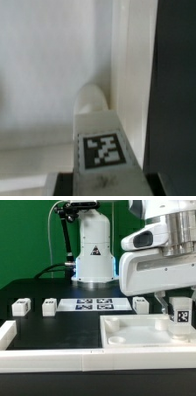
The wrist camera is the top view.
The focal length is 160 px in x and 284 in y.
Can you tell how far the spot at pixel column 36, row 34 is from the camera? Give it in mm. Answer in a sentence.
The spot at pixel column 36, row 34 sits 130 mm from the camera.
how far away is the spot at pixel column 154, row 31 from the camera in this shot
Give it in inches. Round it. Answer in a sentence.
The distance from the camera to the spot at pixel column 154, row 31 is 5 in.
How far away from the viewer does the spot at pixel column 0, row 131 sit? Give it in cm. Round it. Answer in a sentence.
The estimated depth of the spot at pixel column 0, row 131 from the camera is 14 cm.
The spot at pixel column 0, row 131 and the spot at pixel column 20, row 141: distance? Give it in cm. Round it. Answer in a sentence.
The distance of the spot at pixel column 0, row 131 from the spot at pixel column 20, row 141 is about 2 cm.
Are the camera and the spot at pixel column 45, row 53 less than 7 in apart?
yes
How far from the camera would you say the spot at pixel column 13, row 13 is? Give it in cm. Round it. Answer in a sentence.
The z-distance from the camera to the spot at pixel column 13, row 13 is 12 cm.
